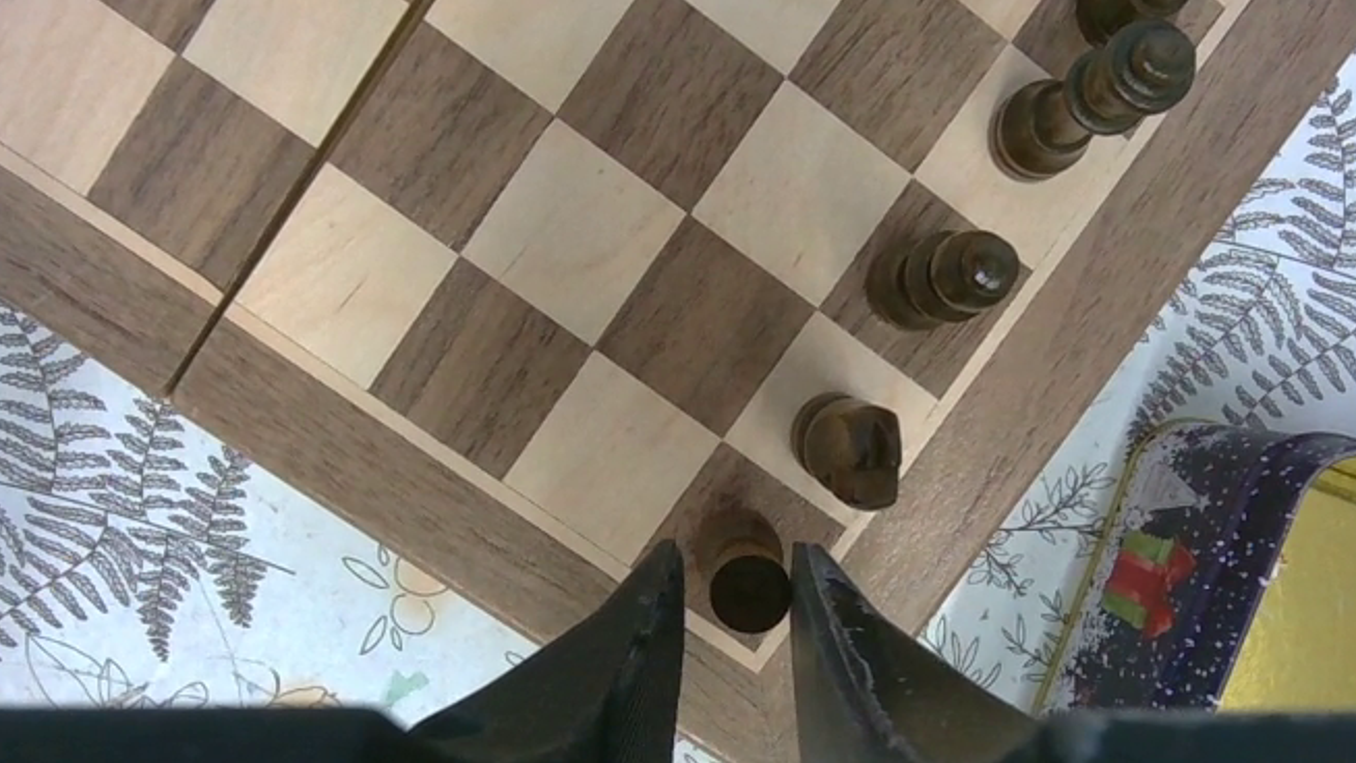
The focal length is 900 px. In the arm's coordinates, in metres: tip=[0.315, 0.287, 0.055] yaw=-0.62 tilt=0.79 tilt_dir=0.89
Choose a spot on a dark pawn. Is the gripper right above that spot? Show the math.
Dark pawn: at (952, 278)
Spot straight below the gripper: (739, 564)
Error right in the image ≈ 0.031 m
Error up in the image ≈ 0.046 m
Image right, in the arm's axes = (cos(yaw), sin(yaw)) = (cos(-0.62), sin(-0.62)) = (0.814, -0.581)
Image up, in the arm's axes = (-sin(yaw), cos(yaw)) = (0.581, 0.814)
Move = error right × image right + error up × image up = 0.031 × (0.814, -0.581) + 0.046 × (0.581, 0.814) = (0.052, 0.019) m
New position = tip + move = (0.315, 0.287) + (0.052, 0.019) = (0.367, 0.306) m
Length of the move = √(0.052² + 0.019²) = 0.055 m
Lined up (within 0.02 m)? 0.055 ≥ 0.02, so no
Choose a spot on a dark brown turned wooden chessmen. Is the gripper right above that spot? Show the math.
Dark brown turned wooden chessmen: at (1128, 79)
Spot straight below the gripper: (739, 564)
Error right in the image ≈ 0.054 m
Error up in the image ≈ 0.073 m
Image right, in the arm's axes = (cos(yaw), sin(yaw)) = (cos(-0.62), sin(-0.62)) = (0.814, -0.581)
Image up, in the arm's axes = (-sin(yaw), cos(yaw)) = (0.581, 0.814)
Move = error right × image right + error up × image up = 0.054 × (0.814, -0.581) + 0.073 × (0.581, 0.814) = (0.086, 0.028) m
New position = tip + move = (0.315, 0.287) + (0.086, 0.028) = (0.401, 0.315) m
Length of the move = √(0.086² + 0.028²) = 0.090 m
Lined up (within 0.02 m)? 0.090 ≥ 0.02, so no
